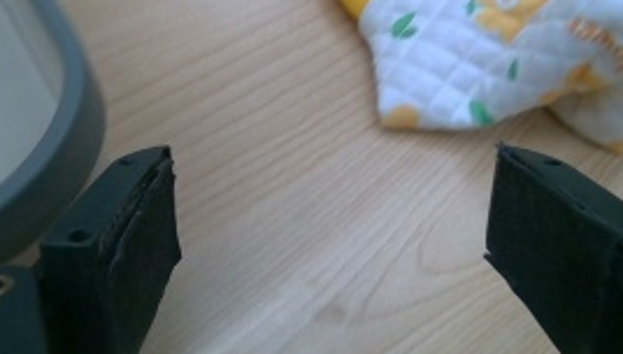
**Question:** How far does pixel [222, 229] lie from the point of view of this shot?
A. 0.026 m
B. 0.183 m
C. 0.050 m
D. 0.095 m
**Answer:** B

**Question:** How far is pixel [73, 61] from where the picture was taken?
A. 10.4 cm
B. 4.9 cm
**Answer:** A

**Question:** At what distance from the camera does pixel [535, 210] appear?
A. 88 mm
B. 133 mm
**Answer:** A

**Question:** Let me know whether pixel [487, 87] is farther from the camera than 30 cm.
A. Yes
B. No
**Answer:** B

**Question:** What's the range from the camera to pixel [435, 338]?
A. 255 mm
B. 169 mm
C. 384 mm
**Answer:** B

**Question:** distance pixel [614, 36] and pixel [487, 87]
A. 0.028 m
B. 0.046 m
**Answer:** B

